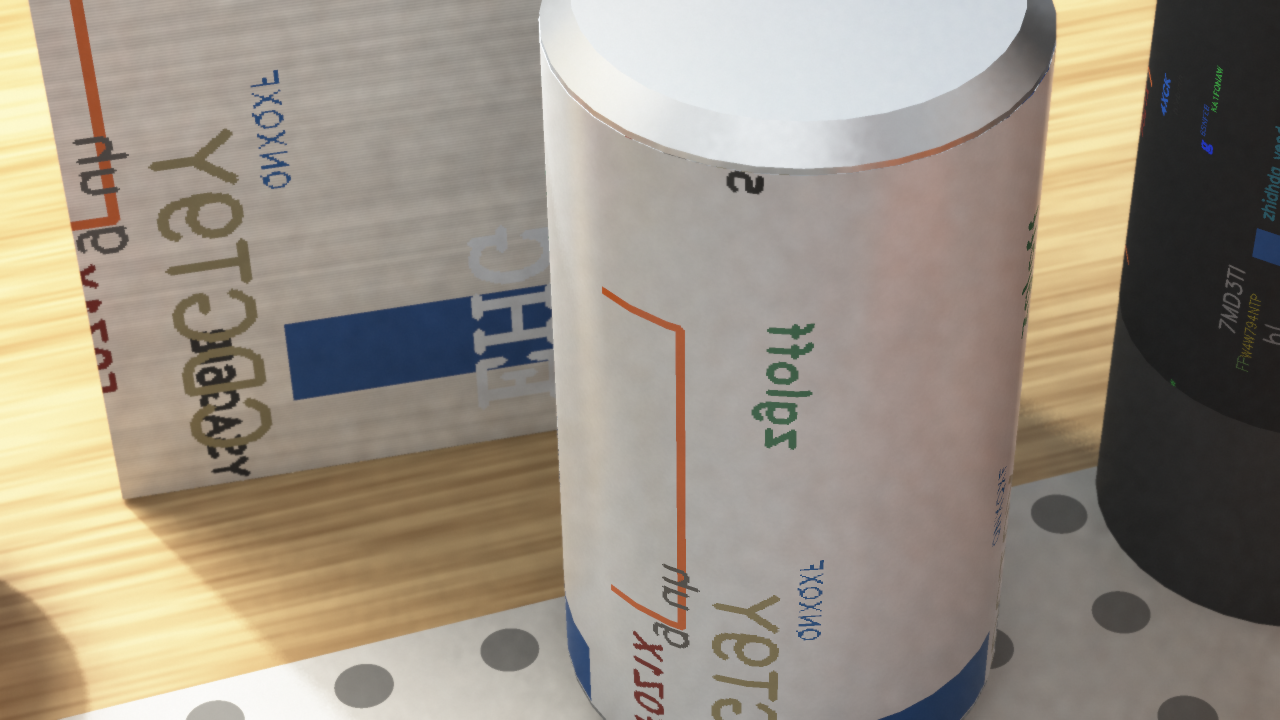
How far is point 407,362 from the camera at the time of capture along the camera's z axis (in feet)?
1.491

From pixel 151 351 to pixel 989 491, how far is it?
0.139 metres

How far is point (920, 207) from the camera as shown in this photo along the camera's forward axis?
0.339 metres

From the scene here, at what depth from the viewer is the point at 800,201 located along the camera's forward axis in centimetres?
33.5

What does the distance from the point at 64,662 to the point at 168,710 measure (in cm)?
2.1

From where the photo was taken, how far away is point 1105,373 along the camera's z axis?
0.481 meters

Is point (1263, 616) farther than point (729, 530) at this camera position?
Yes

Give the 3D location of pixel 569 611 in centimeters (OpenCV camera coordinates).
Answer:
(-1.1, 3.8, 41.8)

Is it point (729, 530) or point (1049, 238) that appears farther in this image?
point (1049, 238)

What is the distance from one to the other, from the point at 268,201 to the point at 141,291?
1.00 inches

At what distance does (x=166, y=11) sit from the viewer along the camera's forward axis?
1.317 ft

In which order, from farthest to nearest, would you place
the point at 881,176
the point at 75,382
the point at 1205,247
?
the point at 75,382, the point at 1205,247, the point at 881,176

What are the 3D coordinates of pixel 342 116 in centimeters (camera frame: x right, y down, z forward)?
(-4.5, -3.7, 42.0)

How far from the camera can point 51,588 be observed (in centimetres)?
44.6

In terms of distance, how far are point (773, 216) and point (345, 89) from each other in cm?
10.3

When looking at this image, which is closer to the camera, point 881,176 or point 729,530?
point 881,176

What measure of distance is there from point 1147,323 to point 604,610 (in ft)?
0.306

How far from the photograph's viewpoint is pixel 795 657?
38.7 cm

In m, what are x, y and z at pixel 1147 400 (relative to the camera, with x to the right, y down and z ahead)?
(0.078, 0.006, 0.426)

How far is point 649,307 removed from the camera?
0.354 meters

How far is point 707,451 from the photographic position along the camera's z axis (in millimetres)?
365

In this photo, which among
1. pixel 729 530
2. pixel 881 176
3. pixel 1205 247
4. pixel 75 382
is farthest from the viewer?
pixel 75 382

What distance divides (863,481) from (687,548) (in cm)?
2.7
